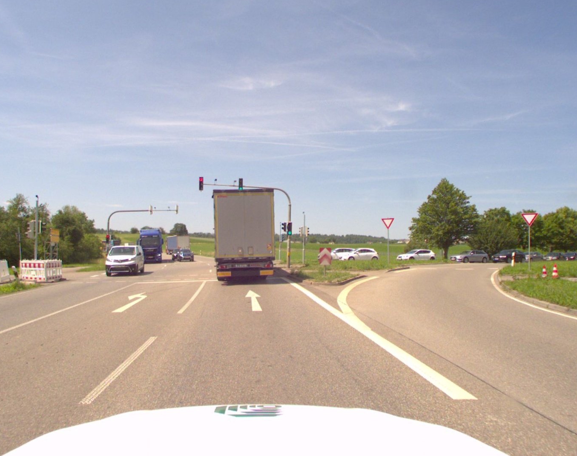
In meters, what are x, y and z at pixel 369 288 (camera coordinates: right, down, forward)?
(2.91, 2.23, 15.71)

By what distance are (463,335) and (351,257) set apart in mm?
34555

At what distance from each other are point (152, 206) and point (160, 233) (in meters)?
7.69

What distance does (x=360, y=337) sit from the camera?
718 cm

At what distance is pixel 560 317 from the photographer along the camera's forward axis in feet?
33.0

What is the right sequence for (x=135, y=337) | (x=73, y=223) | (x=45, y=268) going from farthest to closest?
(x=73, y=223) → (x=45, y=268) → (x=135, y=337)

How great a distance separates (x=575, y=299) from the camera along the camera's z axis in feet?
36.3

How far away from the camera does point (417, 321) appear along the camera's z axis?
905cm

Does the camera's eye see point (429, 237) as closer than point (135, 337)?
No

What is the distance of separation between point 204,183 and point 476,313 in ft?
65.8

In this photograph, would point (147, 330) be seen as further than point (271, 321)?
No

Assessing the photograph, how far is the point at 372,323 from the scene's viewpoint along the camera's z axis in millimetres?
8699

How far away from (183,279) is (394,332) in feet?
49.2

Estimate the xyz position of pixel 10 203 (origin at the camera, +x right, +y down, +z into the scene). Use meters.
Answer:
(-29.53, -2.58, 40.81)

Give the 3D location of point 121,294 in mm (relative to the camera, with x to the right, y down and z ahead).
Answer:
(-5933, 2299, 13836)

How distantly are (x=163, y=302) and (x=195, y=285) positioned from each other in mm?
5440

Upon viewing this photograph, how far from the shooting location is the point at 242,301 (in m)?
11.8

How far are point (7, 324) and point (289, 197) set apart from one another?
21.5 meters

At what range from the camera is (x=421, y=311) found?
10433mm

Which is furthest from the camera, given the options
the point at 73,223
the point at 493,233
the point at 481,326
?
the point at 493,233

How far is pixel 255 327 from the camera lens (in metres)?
7.93

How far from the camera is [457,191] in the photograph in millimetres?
56883

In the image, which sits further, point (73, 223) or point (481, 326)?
point (73, 223)
